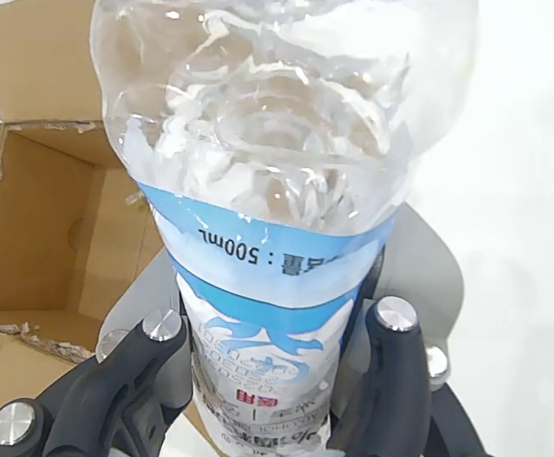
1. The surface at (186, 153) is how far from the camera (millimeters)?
It's roughly 65mm from the lens.
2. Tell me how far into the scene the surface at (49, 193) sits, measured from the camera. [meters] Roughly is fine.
Approximately 0.51m.
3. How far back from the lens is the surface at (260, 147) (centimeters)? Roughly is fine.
Approximately 6cm.
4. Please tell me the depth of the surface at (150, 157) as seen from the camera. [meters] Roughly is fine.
Its depth is about 0.07m.
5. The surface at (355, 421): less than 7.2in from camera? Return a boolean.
true
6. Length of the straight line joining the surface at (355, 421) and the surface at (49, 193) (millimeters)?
Just about 541mm.
